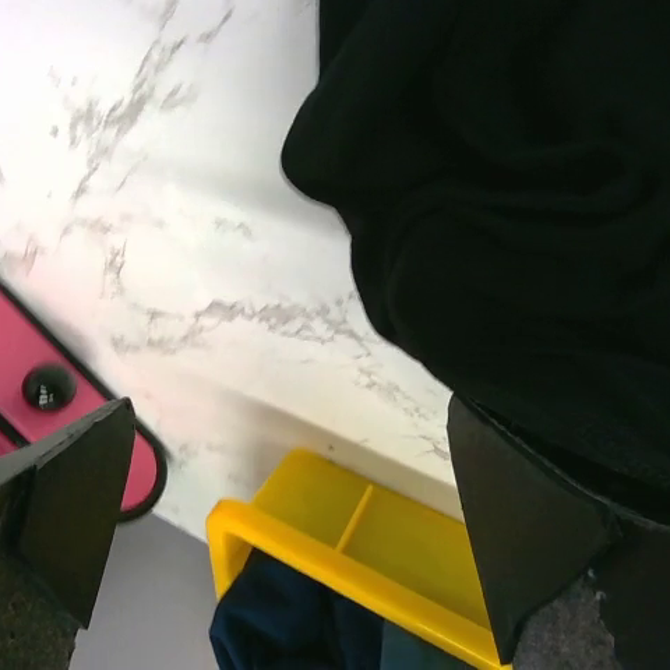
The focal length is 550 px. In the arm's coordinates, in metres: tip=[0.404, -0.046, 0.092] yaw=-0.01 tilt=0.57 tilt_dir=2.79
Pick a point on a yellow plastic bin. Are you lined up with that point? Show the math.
Yellow plastic bin: at (378, 547)
Going straight down, the gripper lands at: (398, 272)
Error right in the picture: about 0.020 m (measured in the arm's xy plane; from this camera angle, the point appears left of the landing spot)
Error up in the picture: about -0.121 m
Picture right, in the arm's axes = (cos(yaw), sin(yaw)) = (cos(-0.01), sin(-0.01)) = (1.000, -0.010)
Picture up, in the arm's axes = (-sin(yaw), cos(yaw)) = (0.010, 1.000)
Move = error right * picture right + error up * picture up = 0.020 * (1.000, -0.010) + (-0.121) * (0.010, 1.000) = (0.019, -0.121) m
Target = tip + move = (0.404, -0.046) + (0.019, -0.121) = (0.423, -0.167) m
Length of the move = sqrt(0.019^2 + (-0.121)^2) = 0.122 m
Lined up (within 0.02 m)? 0.122 >= 0.02, so no
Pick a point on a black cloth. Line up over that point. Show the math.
Black cloth: at (521, 159)
Going straight down, the gripper lands at: (398, 272)
Error right in the picture: about 0.039 m
Error up in the picture: about 0.068 m
Picture right, in the arm's axes = (cos(yaw), sin(yaw)) = (cos(-0.01), sin(-0.01)) = (1.000, -0.010)
Picture up, in the arm's axes = (-sin(yaw), cos(yaw)) = (0.010, 1.000)
Move = error right * picture right + error up * picture up = 0.039 * (1.000, -0.010) + 0.068 * (0.010, 1.000) = (0.040, 0.068) m
Target = tip + move = (0.404, -0.046) + (0.040, 0.068) = (0.444, 0.022) m
Length of the move = sqrt(0.040^2 + 0.068^2) = 0.079 m
Lined up before moving (within 0.02 m)? 0.079 >= 0.02, so no
